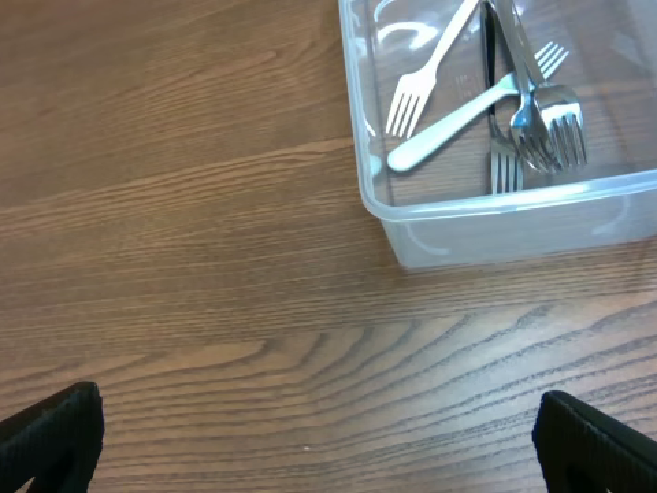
Q1. How much depth separates the point at (581, 467) from the point at (418, 19) in cm? A rough figure will do. Answer in a sentence.
A1. The front-to-back separation from the point at (581, 467) back to the point at (418, 19) is 32 centimeters.

Q2. need distance the point at (93, 138) to the point at (3, 288)
[cm] A rough figure will do. Answer in a sentence.
A2. Taking depth into account, the point at (93, 138) and the point at (3, 288) are 16 centimeters apart.

Q3. Find the depth of the point at (307, 189). [cm] A rough figure will do. Answer in a sentence.
A3. The range from the camera to the point at (307, 189) is 35 centimeters.

Q4. What's the depth to the point at (282, 140) in cm? A rough figure will do. Answer in a sentence.
A4. Measured from the camera, the point at (282, 140) is 38 centimeters away.

Q5. Which one's nearer, the point at (633, 58) or the point at (93, 138)? Answer in a sentence.
A5. Of the two, the point at (633, 58) and the point at (93, 138), the one nearest the camera is the point at (633, 58).

